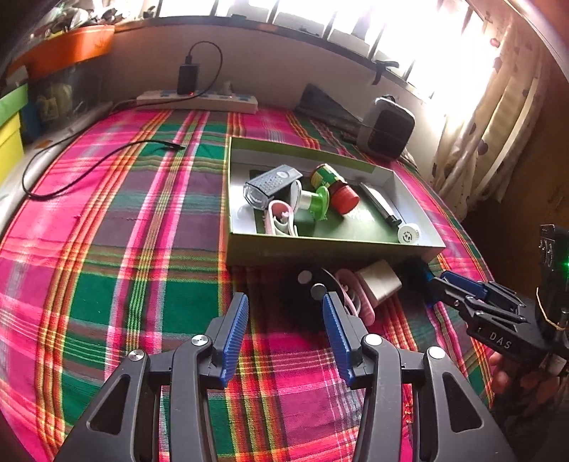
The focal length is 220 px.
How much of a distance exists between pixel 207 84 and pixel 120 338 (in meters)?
0.529

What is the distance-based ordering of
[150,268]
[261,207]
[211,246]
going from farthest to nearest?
[261,207] → [211,246] → [150,268]

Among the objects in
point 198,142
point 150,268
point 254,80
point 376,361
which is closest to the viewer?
point 376,361

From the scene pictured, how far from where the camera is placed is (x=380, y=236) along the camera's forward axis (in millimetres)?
233

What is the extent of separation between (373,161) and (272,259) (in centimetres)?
36.0

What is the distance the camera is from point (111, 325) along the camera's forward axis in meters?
0.099

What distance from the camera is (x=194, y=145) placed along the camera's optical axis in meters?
0.249

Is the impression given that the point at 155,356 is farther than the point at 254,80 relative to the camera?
No

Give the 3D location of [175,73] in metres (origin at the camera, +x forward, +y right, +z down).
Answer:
(0.349, -0.250, -0.391)

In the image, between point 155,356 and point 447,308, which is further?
point 447,308

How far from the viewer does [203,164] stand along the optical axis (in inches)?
8.93

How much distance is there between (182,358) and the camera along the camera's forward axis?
0.211 feet

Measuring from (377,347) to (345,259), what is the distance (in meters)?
0.107

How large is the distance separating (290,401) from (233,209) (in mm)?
159

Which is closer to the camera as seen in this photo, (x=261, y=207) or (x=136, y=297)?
(x=136, y=297)

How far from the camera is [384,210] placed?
0.255 metres

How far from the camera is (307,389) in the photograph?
11.3 cm

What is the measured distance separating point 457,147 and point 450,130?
2.26 inches

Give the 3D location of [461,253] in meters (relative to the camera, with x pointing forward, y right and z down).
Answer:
(0.289, 0.310, 0.020)

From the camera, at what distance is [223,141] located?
277 millimetres

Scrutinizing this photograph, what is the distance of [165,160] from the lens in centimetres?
21.6

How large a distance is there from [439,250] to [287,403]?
0.224 meters

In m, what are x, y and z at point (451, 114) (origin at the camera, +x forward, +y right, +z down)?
(0.437, 0.514, -0.391)
